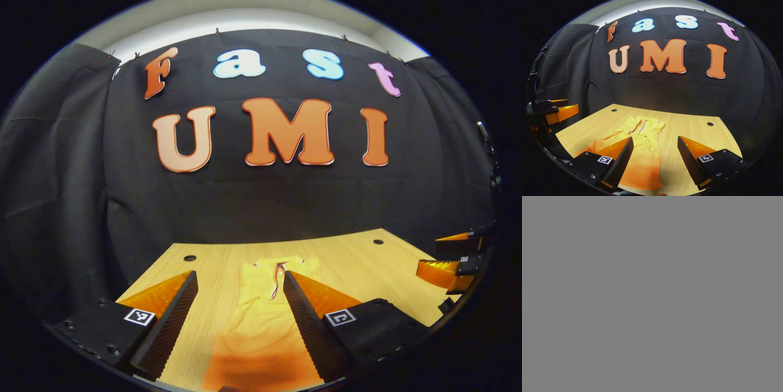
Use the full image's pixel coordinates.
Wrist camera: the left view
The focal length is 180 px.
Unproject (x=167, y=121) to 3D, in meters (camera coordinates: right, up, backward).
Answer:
(-0.414, 0.389, -0.646)

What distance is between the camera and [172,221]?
2.449 feet

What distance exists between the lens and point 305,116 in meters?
0.646

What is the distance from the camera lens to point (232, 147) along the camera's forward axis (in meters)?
0.677

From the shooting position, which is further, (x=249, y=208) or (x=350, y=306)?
(x=249, y=208)

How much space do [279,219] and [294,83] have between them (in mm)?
704

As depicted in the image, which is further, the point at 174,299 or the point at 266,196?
the point at 266,196

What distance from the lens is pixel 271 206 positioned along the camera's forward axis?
2.447 ft

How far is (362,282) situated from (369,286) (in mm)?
29

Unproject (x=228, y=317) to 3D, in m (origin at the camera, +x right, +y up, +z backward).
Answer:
(-0.063, -0.324, -0.308)

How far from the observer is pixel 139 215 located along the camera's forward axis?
2.226 ft

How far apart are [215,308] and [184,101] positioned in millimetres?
898

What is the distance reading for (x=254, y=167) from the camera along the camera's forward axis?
70.0 cm

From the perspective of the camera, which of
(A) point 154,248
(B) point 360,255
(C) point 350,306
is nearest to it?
(C) point 350,306

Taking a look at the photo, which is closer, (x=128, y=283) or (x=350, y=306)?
(x=350, y=306)

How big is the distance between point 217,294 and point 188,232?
442 mm

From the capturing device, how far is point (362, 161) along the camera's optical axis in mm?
693

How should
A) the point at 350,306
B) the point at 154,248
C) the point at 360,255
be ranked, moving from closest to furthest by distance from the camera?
the point at 350,306 → the point at 360,255 → the point at 154,248

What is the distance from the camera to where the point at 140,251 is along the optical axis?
0.677 meters

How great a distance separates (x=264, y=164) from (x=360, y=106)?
0.580 metres

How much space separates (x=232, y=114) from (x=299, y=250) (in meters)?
0.701

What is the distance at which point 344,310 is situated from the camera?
0.233 ft

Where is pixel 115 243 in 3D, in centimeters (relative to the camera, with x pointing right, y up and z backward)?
(-70.2, -26.2, -60.1)
